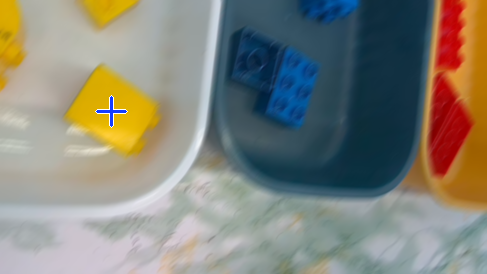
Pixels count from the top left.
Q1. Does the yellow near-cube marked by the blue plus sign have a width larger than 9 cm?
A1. no

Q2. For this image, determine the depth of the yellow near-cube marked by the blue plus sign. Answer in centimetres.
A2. 18.8

